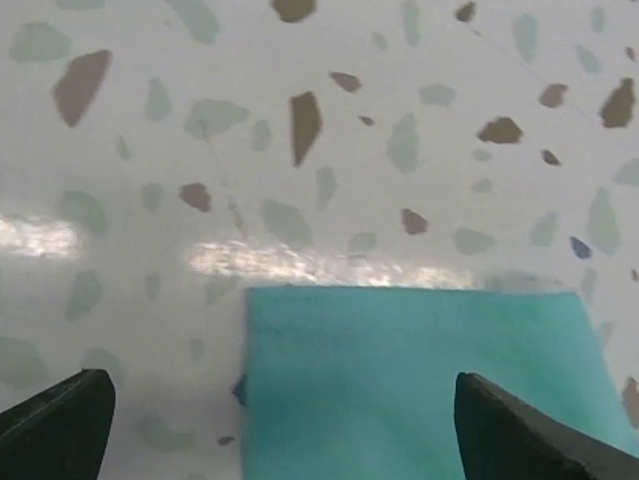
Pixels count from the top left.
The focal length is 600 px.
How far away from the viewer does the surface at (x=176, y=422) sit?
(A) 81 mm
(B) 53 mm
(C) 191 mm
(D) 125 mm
C

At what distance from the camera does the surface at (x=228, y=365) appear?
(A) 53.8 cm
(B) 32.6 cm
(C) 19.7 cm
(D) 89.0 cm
C

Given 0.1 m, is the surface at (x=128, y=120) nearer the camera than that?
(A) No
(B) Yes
A

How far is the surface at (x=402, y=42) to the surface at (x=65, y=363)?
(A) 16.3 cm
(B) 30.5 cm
A

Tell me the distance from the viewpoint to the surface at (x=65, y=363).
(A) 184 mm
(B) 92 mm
A

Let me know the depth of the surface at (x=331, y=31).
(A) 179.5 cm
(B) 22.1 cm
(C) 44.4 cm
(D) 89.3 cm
B

